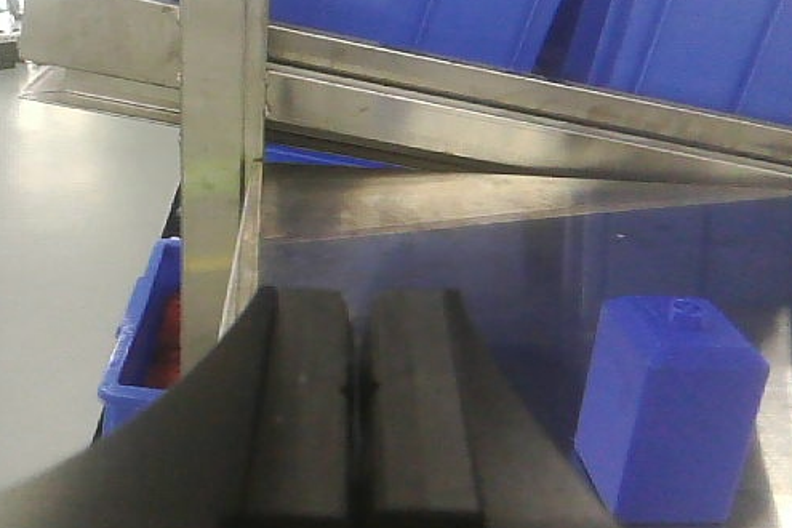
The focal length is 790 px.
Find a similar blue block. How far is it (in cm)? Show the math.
Location: (676, 384)
Edge pixels: (645, 521), (694, 298)
Span in pixels = √((694 - 645)² + (521 - 298)²) = 228 px
Actual span ≈ 8.5 cm
Depth = focal length × actual span / span in pixels = 790 × 8.5 / 228 = 29.5 cm
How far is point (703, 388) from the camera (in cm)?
27.9
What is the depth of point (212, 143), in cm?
61.1
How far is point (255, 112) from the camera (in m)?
0.610
